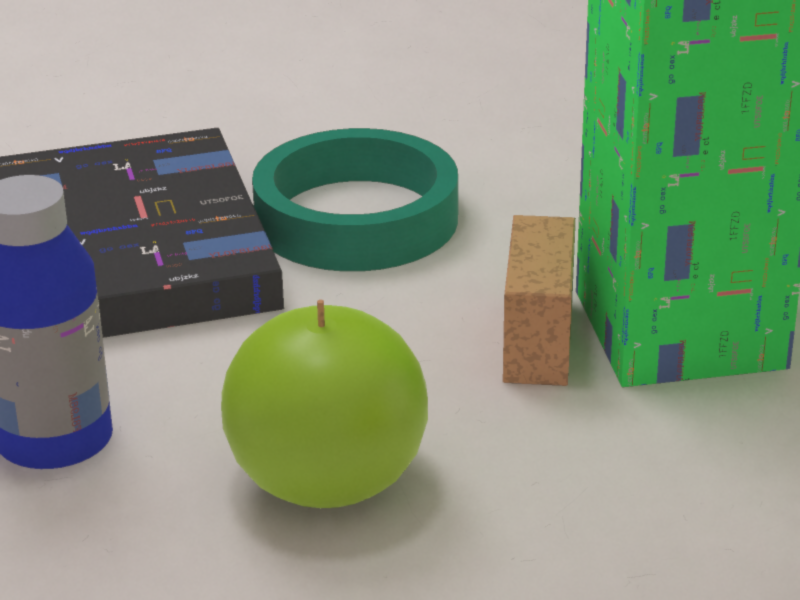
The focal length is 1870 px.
How far does the camera sit from the bottle at (48,333), in mm? Leave out the unit.

688

In this image, which is closer: the spot at pixel (250,382) or the spot at pixel (11,49)?

spot at pixel (250,382)

Tell me the distance from the camera to the spot at pixel (535,58). Measure in mm. Leave out the unit.

1033

Does the gap between the lens and the box at (538,300) exceed 1000 mm?

Nope

Depth reading at the spot at pixel (92,370), in mm? Leave out the unit.

709

What's the distance from my viewpoint to the spot at pixel (520,453), in mm? Leave out the unit.

724

Report the depth value at the spot at pixel (211,513). Measure in mm. Leave out the unit.

694

Camera distance of the spot at pixel (659,186), in mm? Leave out the unit.

713

